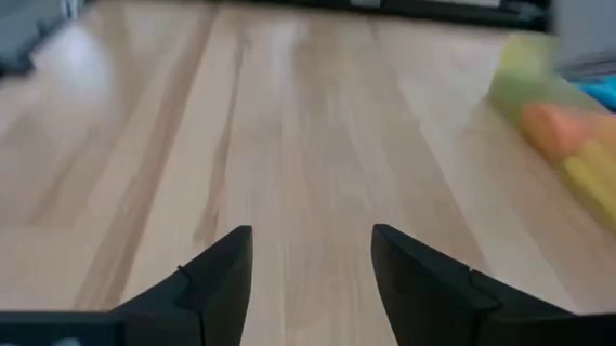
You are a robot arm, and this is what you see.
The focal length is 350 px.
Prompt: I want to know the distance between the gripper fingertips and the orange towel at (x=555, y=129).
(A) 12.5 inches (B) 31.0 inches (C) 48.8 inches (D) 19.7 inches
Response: (A)

